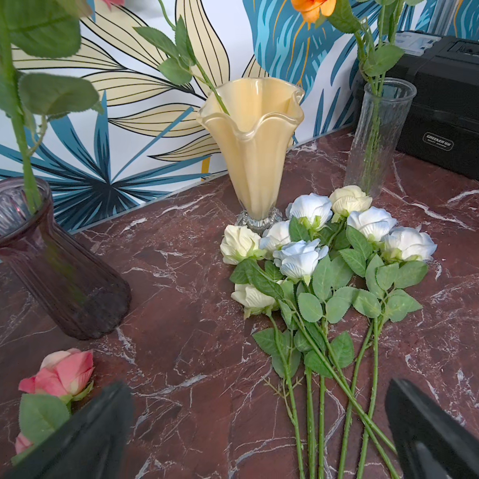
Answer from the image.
[request] From the wrist camera view, is the purple vase at x=76, y=286 on the gripper's left side?
(A) No (B) Yes
[reply] (B) Yes
[request] Relative to the hand, does the pink flower at x=63, y=376 fall on the left or right?
(A) left (B) right
[reply] (A) left
[request] Does the TCP fall short of the purple vase at x=76, y=286 after 400mm along its heading?
(A) Yes (B) No
[reply] (B) No
[request] Give the along-axis distance from the fingertip plane to the pink flower at x=63, y=376.
(A) 322mm (B) 80mm (C) 645mm (D) 161mm
[reply] (D) 161mm
